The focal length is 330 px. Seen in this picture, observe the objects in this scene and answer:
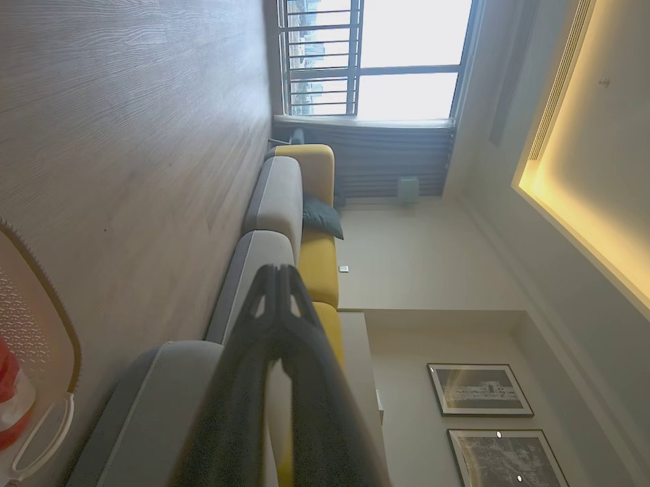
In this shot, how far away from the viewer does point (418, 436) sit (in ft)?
7.95

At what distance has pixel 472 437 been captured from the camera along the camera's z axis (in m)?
2.43

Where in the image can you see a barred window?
(391, 61)

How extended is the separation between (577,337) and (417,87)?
2814 mm

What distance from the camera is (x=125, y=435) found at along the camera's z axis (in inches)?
23.50

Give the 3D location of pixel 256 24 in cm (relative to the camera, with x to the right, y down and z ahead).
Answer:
(-55.9, -179.7, 260.6)

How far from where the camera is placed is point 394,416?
2.52m

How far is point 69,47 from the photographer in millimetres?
594

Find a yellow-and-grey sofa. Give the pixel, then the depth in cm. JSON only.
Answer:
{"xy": [319, 264], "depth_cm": 257.2}

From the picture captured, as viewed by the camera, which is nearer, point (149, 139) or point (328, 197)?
point (149, 139)

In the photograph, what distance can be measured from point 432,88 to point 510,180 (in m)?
1.31

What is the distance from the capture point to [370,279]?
307.9cm

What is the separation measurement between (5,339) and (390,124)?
3863 millimetres

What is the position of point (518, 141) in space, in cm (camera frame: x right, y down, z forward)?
(181.3, -96.1, 327.8)

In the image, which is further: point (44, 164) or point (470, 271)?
point (470, 271)

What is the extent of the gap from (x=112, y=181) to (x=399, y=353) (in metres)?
2.70

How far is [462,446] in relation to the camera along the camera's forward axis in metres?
2.38

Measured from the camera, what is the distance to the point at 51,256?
1.842 feet

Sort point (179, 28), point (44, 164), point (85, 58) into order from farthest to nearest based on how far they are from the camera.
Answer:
1. point (179, 28)
2. point (85, 58)
3. point (44, 164)
